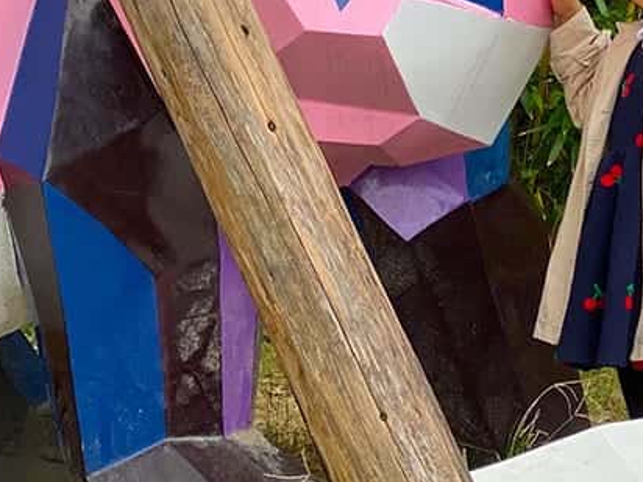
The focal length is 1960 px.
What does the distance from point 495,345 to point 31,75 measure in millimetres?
928

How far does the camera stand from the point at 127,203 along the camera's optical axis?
9.70 feet

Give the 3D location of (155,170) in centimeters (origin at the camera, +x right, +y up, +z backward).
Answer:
(-25, 11, -298)

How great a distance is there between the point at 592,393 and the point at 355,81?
157cm

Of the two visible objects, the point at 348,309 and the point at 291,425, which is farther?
the point at 291,425

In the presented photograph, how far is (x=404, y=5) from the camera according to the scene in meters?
2.80

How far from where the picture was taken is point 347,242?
2040 mm

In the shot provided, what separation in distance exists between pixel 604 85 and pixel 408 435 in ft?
4.35

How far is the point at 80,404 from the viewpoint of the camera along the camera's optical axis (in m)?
2.96

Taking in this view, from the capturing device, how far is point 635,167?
10.1ft

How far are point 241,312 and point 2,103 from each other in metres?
0.48

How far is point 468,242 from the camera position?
129 inches

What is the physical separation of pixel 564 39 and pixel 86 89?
0.77 m

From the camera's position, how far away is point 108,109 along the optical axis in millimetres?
2945

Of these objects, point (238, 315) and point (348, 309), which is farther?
point (238, 315)

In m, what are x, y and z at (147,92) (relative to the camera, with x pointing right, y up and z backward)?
(-0.26, 0.22, -2.98)

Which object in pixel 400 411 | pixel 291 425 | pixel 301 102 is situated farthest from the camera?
pixel 291 425

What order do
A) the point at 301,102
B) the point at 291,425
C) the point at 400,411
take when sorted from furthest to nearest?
the point at 291,425 → the point at 301,102 → the point at 400,411

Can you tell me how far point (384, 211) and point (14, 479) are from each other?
2.70ft

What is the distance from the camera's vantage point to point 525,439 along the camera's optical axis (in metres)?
3.36

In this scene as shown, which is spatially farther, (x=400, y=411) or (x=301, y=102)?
(x=301, y=102)

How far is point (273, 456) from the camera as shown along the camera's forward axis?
10.2 feet

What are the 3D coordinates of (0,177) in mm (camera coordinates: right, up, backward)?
(-483, 96, -3007)
